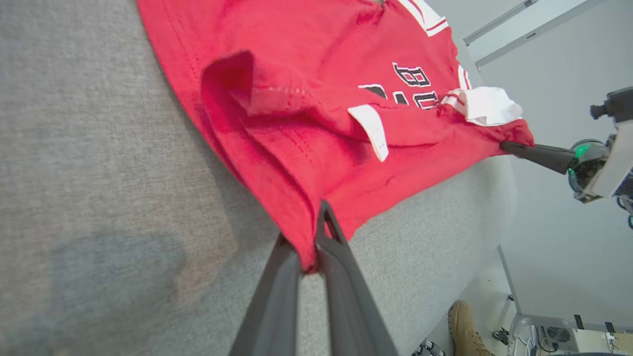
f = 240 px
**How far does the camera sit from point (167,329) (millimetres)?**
106 mm.

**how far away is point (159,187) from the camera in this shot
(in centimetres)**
11.3 cm.

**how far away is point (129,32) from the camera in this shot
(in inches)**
4.7 in.

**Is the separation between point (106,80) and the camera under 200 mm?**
Yep.

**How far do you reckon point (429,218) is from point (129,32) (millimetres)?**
270 mm.

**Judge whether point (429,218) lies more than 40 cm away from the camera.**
Nope.

